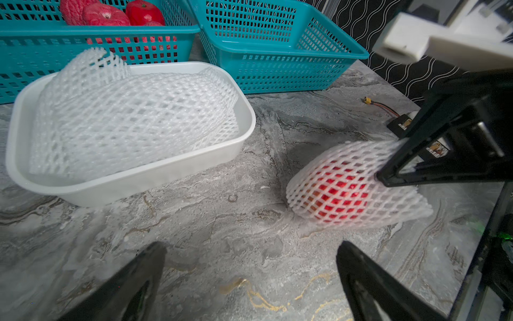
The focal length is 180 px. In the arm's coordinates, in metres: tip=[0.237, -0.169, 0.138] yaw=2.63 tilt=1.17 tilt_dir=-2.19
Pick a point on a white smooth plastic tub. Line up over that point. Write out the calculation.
White smooth plastic tub: at (98, 192)
Where the gripper would land: (224, 281)
Gap right in the image ~ -0.130 m
Gap up in the image ~ 0.059 m
Image right, in the arm's axes = (cos(yaw), sin(yaw)) = (cos(2.63), sin(2.63)) = (-0.872, 0.490)
Image up, in the arm's axes = (-sin(yaw), cos(yaw)) = (-0.490, -0.872)
Move = gap right * image right + gap up * image up = -0.130 * (-0.872, 0.490) + 0.059 * (-0.490, -0.872) = (0.084, -0.115) m
Goal = tip + move = (0.237, -0.169) + (0.084, -0.115) = (0.321, -0.284) m
Distance to move = sqrt(0.084**2 + (-0.115)**2) = 0.142 m
Lined up already (within 0.02 m)? 0.142 >= 0.02, so no
